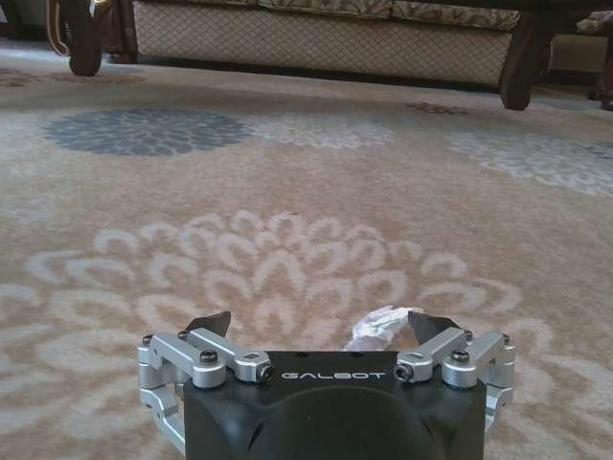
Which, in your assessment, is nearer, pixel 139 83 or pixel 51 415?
pixel 51 415

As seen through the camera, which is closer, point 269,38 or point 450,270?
point 450,270

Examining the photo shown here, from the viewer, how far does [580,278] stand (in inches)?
13.72

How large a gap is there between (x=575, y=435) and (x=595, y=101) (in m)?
2.11

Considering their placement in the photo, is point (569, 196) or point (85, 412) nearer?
point (85, 412)

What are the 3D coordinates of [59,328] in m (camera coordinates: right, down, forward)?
(-0.160, 0.063, 0.246)

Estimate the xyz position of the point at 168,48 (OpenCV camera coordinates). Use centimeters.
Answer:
(-59.2, -81.2, 164.4)

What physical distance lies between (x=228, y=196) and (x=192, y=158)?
0.16 m

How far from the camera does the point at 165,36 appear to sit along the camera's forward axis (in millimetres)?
1621

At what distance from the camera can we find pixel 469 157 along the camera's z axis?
70.0 centimetres

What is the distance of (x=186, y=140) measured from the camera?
2.182 ft

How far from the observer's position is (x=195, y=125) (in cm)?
76.5

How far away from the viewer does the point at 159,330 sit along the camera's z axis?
0.25 metres

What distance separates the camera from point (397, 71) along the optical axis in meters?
1.68

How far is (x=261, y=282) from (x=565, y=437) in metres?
0.22

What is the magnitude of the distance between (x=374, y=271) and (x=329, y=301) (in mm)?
63

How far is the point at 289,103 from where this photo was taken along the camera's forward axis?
42.71 inches
